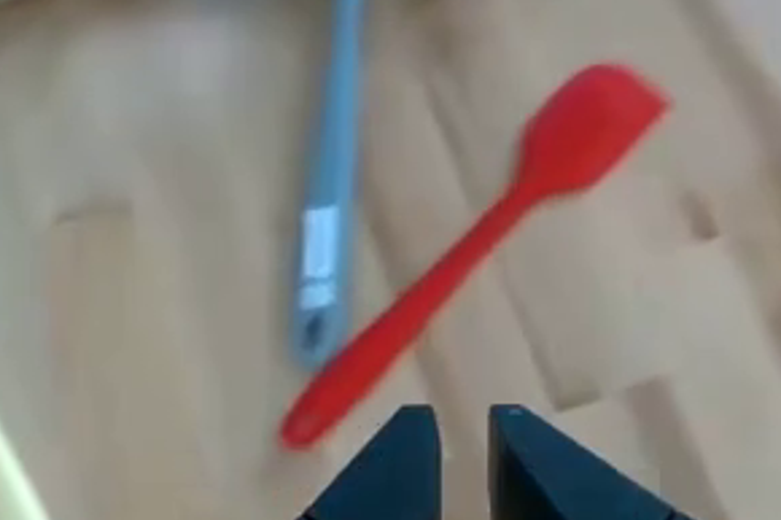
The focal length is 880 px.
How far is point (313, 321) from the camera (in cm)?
33.6
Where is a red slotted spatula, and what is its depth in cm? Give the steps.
Pixel: (591, 122)
Edge pixels: (281, 433), (637, 77)
Span in the image = sqrt((637 - 281)^2 + (433 - 77)^2) = 503 px
Actual span: about 20.7 cm
Distance = focal length * actual span / span in the image = 880 * 20.7 / 503 = 36.2 cm
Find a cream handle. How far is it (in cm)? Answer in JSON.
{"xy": [14, 513], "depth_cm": 32.3}
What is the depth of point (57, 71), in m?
0.383
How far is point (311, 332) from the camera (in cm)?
33.7
